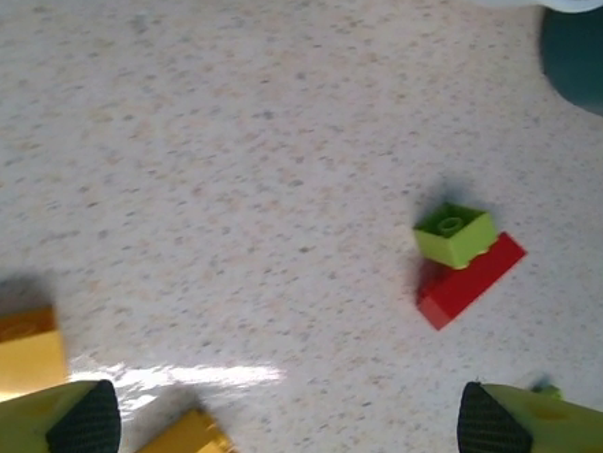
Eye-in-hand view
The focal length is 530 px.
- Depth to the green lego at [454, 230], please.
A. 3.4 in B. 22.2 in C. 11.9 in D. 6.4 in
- C
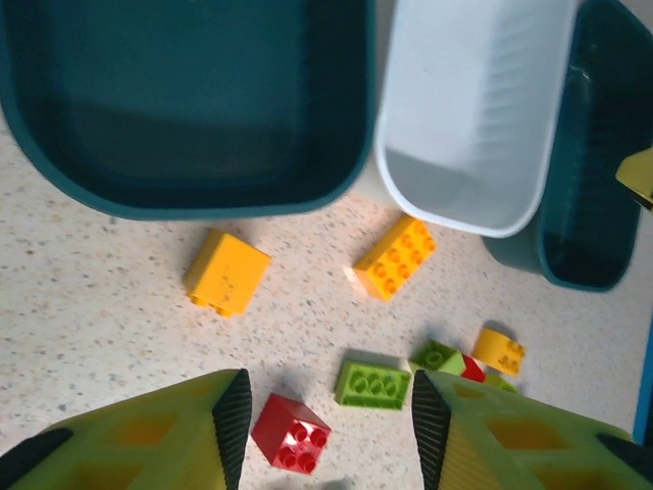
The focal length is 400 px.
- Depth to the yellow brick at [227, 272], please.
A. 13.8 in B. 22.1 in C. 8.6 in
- C
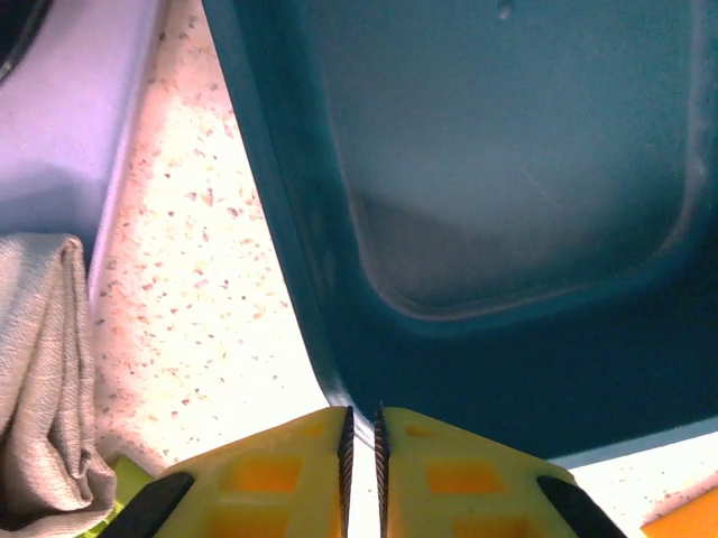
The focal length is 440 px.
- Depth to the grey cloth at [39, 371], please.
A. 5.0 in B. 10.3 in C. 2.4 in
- A
